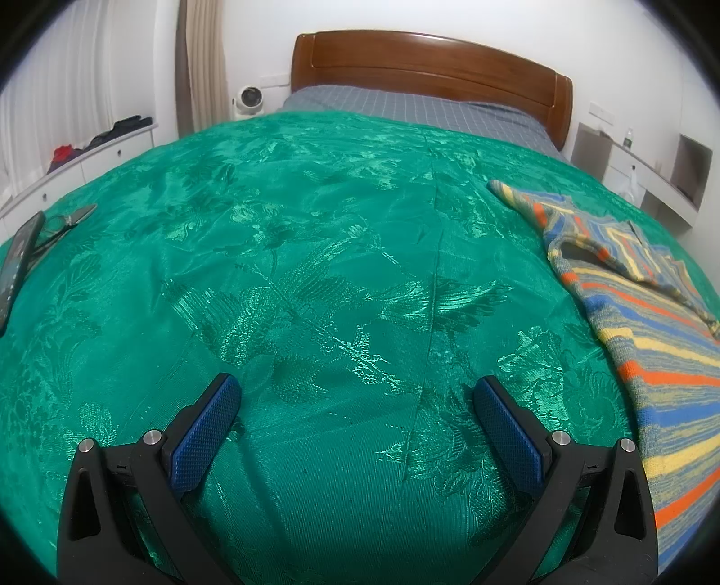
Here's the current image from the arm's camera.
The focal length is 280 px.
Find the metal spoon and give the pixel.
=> metal spoon not found
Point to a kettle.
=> not in the image
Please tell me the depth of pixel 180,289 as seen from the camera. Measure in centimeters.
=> ~12 cm
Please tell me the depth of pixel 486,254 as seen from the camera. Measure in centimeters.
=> ~16 cm
